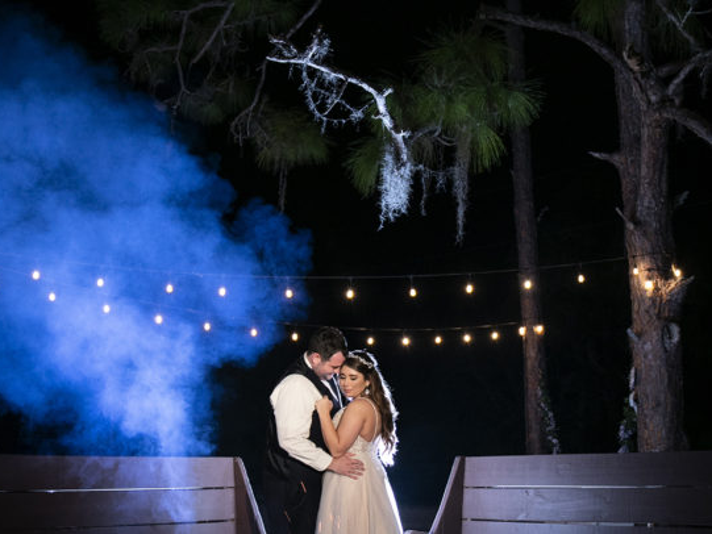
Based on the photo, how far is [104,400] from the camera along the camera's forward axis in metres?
14.0

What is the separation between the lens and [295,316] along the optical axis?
61.1 feet

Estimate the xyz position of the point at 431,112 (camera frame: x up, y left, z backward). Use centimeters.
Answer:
(134, -65, -741)

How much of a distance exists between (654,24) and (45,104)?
6.41 metres

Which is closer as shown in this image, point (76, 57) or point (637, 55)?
point (637, 55)

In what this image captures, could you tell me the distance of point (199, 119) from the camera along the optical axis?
8769mm

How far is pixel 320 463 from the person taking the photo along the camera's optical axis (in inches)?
173

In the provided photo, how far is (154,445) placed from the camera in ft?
44.4

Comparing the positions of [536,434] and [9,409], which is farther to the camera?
[9,409]

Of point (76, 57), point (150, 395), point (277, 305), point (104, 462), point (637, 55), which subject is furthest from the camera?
point (277, 305)

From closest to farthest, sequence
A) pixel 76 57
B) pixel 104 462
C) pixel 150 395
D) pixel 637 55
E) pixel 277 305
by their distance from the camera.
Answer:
pixel 104 462
pixel 637 55
pixel 76 57
pixel 150 395
pixel 277 305

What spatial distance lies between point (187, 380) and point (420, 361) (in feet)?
20.4

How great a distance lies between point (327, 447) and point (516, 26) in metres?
7.92

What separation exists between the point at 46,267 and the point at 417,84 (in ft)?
20.8

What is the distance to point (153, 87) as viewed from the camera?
853 cm

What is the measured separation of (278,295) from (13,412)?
5.32 metres

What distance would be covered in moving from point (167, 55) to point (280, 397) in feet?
16.1

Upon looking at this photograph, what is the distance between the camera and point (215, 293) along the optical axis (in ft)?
49.8

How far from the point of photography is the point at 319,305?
20.3m

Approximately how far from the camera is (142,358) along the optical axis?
1272 cm

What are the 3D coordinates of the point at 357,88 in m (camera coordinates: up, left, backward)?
(2.33, -0.02, -11.15)

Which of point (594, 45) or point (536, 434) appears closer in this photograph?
point (594, 45)

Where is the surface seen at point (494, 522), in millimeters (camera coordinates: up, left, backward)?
(-1412, -762, -4734)
